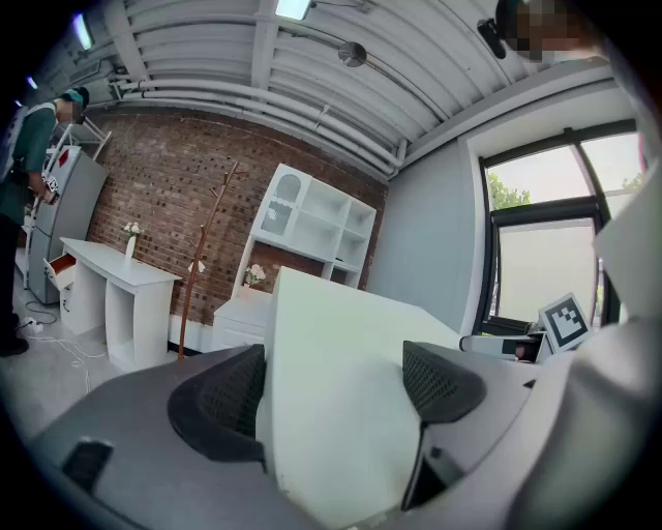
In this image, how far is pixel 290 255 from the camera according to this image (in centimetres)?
150.7

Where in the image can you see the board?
[332,394]

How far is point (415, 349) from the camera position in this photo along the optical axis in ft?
0.247

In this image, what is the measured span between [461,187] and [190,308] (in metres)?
2.632

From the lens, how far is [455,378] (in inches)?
1.69

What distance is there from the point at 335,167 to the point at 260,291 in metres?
1.614

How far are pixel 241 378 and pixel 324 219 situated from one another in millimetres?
1336

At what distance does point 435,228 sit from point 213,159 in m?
2.238

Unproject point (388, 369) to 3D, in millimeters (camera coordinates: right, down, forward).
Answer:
(35, 65, 86)

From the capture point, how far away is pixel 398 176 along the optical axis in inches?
71.85

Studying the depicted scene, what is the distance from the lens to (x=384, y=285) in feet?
5.185

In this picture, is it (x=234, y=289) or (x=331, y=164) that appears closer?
(x=234, y=289)

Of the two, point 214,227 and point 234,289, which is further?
point 214,227

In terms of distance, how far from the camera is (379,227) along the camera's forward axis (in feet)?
6.270

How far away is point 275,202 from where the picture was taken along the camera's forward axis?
114.8cm

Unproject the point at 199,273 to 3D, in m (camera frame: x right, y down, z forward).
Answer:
(-1.235, 0.069, 1.189)

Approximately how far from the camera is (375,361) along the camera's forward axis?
0.090 m

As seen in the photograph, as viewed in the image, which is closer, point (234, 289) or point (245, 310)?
point (245, 310)
